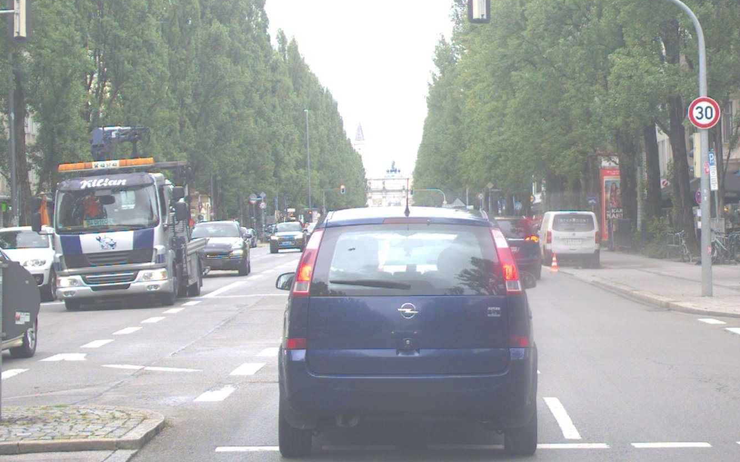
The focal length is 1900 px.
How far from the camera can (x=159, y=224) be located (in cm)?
3686

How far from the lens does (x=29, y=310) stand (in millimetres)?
14036

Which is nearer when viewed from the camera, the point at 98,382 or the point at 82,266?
the point at 98,382

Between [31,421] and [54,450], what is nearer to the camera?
[54,450]

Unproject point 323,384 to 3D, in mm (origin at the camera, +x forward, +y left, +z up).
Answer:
(11582, 281, -926)

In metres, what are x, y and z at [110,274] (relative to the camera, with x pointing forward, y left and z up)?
(36.58, 4.97, -0.82)

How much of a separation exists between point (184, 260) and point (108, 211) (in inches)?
90.4

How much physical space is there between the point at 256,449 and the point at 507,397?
2.45m

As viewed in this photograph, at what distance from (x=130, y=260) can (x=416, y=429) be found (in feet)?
84.1

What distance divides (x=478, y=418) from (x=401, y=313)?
786mm

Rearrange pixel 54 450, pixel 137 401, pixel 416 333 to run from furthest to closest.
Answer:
pixel 137 401
pixel 54 450
pixel 416 333

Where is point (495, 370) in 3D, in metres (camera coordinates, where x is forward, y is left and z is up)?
(11.51, -0.76, -0.84)

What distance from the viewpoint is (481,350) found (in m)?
11.5

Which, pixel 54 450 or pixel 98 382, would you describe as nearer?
pixel 54 450

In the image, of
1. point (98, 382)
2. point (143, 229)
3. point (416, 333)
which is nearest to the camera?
point (416, 333)

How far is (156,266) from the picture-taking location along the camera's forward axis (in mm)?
36515

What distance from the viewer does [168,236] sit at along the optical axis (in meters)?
36.6

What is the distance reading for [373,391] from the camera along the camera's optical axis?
37.7 feet

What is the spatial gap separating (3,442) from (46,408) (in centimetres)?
304

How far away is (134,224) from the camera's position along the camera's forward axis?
36688mm

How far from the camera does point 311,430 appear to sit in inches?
460

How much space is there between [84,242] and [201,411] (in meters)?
21.5

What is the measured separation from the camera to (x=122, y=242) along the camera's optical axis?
36.6 m
